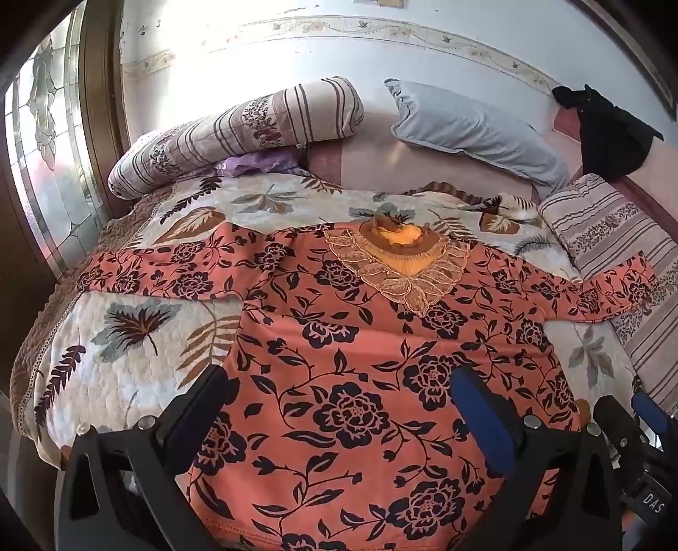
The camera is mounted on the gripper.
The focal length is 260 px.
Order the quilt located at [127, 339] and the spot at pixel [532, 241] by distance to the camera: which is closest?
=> Pretty sure it's the quilt located at [127, 339].
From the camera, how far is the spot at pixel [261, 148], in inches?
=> About 21.3in from the camera.
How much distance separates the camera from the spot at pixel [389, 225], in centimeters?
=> Maybe 49.3cm.
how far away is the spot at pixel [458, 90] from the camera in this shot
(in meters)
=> Somewhere near 0.659m.
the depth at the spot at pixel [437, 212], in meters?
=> About 0.575m.
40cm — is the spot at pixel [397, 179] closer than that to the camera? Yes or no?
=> No.
